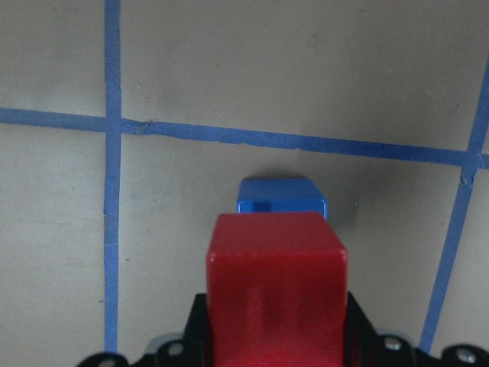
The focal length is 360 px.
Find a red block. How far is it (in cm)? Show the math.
Location: (277, 264)
Endpoints: (208, 289), (346, 289)
Apparent size = 346 - 208 = 138 px
Actual size ~ 5.0 cm
Distance = focal length * actual size / apparent size = 360 * 5.0 / 138 = 13.0 cm
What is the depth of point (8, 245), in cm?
25.4
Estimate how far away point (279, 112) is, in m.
0.229
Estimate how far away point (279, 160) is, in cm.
23.7
